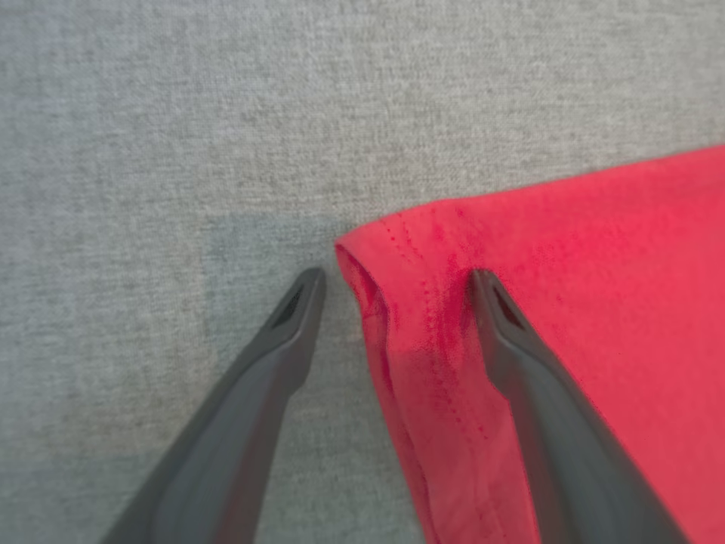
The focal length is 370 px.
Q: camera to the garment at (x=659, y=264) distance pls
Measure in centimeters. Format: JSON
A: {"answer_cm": 9.9}
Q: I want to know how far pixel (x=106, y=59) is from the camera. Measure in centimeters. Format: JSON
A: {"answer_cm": 8.4}
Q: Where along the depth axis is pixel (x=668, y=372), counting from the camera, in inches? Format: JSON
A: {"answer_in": 4.0}
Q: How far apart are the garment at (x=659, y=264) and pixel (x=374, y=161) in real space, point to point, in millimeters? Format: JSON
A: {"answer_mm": 86}
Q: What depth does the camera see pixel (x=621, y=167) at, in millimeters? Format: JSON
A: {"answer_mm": 95}
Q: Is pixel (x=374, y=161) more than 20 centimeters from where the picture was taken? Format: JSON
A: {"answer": false}
